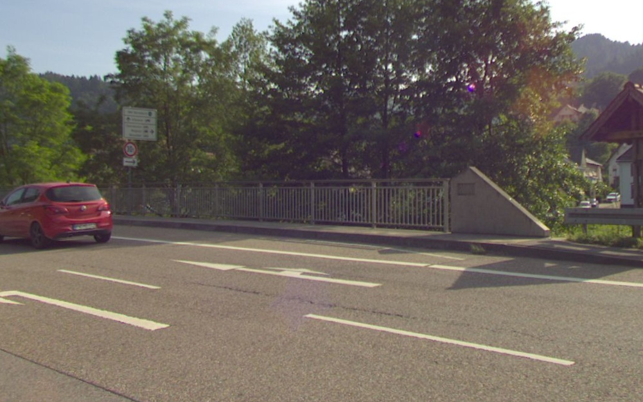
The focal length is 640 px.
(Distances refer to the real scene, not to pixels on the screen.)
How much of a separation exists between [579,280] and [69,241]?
9994mm

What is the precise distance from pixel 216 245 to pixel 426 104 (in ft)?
42.2

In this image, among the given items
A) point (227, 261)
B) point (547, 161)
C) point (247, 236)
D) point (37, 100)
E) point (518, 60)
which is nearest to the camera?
point (227, 261)

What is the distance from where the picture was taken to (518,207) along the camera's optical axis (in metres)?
13.0

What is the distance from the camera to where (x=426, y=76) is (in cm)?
2917

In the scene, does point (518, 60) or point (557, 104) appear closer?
point (518, 60)

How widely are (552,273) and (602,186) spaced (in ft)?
47.2

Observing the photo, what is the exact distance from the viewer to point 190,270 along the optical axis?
10828mm

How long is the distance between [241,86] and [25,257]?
1894 cm

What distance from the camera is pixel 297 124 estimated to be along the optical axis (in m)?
27.8

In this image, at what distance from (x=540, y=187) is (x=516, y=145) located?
124 inches

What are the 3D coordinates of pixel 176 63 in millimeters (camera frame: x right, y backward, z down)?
(-8298, -36990, -7686)

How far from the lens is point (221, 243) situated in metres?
15.2

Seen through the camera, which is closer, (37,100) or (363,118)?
(363,118)

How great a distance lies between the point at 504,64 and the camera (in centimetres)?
2539

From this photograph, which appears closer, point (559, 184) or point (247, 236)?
point (247, 236)

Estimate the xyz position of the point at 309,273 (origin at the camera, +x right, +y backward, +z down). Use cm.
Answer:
(-17, -1009, 109)

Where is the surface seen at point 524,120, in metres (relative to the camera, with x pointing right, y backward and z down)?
(8.66, -26.83, -3.33)

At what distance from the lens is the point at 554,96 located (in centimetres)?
2450

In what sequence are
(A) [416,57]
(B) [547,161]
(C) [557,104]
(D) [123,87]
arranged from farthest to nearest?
(D) [123,87]
(C) [557,104]
(A) [416,57]
(B) [547,161]

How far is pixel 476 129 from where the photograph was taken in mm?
25877

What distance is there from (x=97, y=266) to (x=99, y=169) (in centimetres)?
2327

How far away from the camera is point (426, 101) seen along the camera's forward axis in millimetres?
24980
